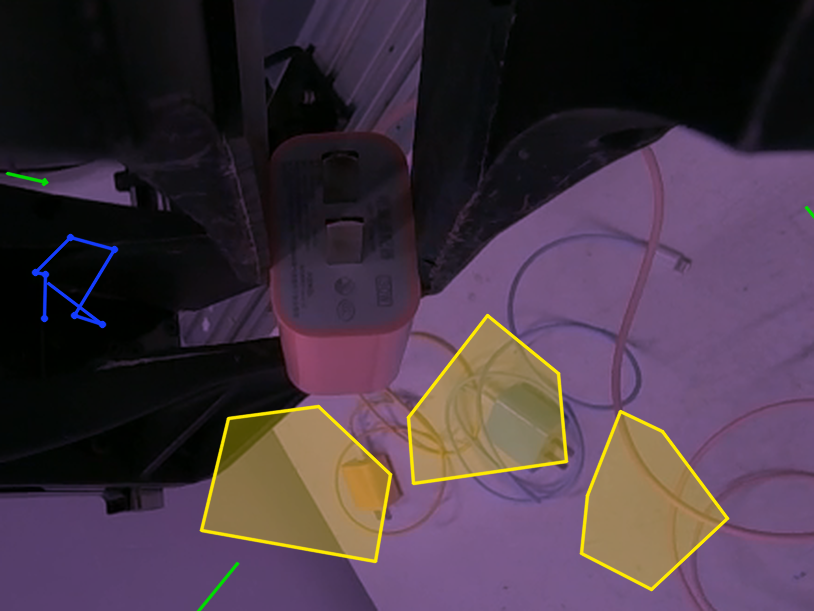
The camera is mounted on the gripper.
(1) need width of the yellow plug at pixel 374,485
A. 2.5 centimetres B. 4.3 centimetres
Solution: B
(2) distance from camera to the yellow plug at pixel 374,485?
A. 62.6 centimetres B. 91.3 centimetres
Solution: A
